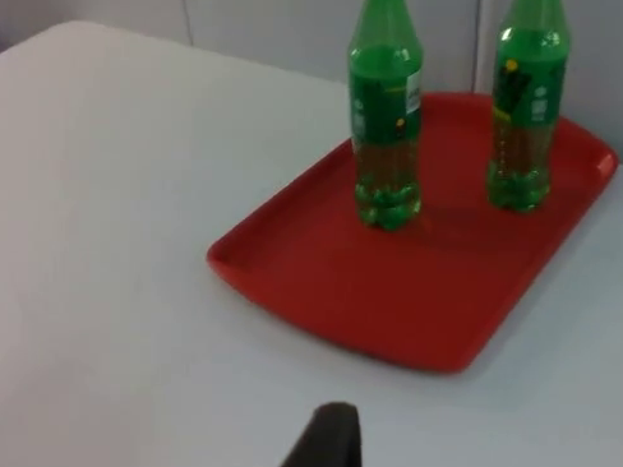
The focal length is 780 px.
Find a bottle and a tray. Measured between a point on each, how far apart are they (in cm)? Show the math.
Bottle: pixel (386, 55), depth ≈ 60.9 cm
Tray: pixel (416, 296), depth ≈ 64.3 cm
Offset in the image plane ≈ 19.3 cm
Depth offset = 64.3 − 60.9 = 3.4 cm
Distance = √(offset in the image plane² + depth offset²) = √(19.3² + 3.4²) = 19.6 cm
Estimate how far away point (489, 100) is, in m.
0.84
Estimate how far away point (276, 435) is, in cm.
54.1
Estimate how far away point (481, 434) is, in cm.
53.8
